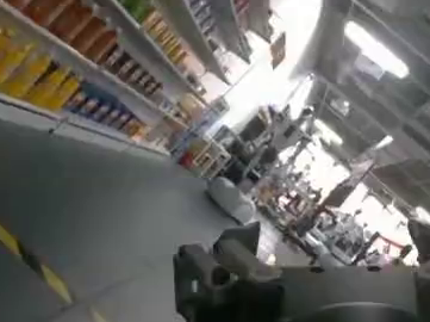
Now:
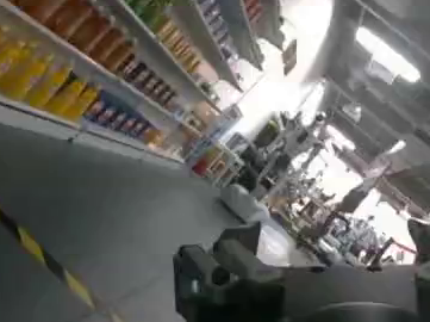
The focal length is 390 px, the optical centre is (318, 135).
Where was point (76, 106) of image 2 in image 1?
[57, 97]
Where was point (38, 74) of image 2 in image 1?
[16, 63]
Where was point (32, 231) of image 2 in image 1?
[7, 225]
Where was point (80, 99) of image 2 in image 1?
[61, 90]
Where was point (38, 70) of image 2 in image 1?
[16, 59]
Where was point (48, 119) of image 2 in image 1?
[27, 110]
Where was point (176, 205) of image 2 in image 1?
[161, 199]
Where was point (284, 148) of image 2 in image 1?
[271, 141]
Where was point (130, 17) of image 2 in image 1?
[113, 6]
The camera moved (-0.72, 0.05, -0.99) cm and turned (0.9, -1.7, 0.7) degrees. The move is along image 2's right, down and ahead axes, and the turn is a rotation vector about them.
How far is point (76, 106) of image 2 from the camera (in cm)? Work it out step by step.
Match in image 1: (57, 97)
Lens distortion: small
Without the rotation = (57, 97) rotated by (-0.9, 1.7, -0.7) degrees = (73, 107)
Disparity in x = 73 - 76 = -3 px, too small to triangulate
Depth by eye ≈ 188.7 cm
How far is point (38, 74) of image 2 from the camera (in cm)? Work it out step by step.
Match in image 1: (16, 63)
Lens distortion: too large to triangulate
Depth by eye ≈ 153.4 cm
